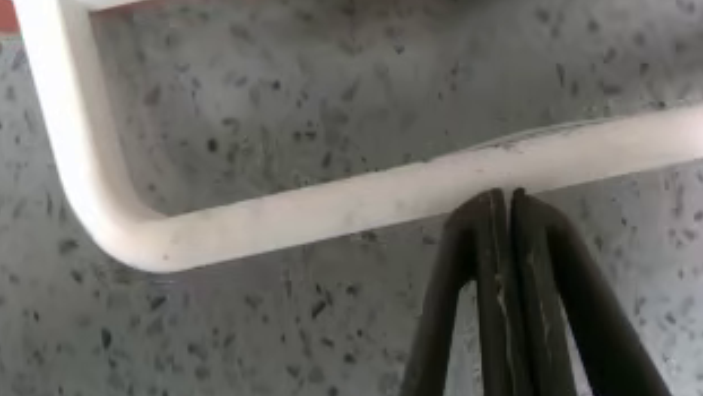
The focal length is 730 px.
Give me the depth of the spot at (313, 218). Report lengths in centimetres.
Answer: Approximately 12.9 cm.
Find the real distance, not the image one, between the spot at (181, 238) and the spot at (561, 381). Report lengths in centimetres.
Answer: Best guess: 7.4 cm.
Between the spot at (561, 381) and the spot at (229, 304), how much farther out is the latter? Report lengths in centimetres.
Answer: 8.3 cm more distance.
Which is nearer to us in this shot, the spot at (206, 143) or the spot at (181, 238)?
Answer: Should be the spot at (181, 238).
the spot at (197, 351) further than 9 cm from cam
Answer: yes
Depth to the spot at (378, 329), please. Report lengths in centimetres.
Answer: Close to 16.4 cm.
